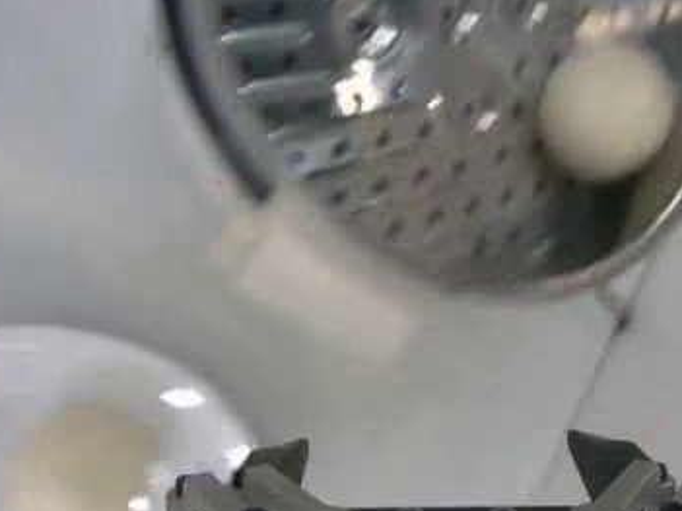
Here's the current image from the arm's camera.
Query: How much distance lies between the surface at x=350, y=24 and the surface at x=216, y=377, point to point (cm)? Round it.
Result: 25 centimeters
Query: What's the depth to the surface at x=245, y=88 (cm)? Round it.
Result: 30 centimeters
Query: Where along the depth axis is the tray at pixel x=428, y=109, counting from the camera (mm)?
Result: 340 millimeters
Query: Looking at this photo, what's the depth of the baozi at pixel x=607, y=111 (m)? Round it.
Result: 0.35 meters
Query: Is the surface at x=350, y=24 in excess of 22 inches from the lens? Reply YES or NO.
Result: NO
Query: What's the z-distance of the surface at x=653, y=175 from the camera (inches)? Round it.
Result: 14 inches
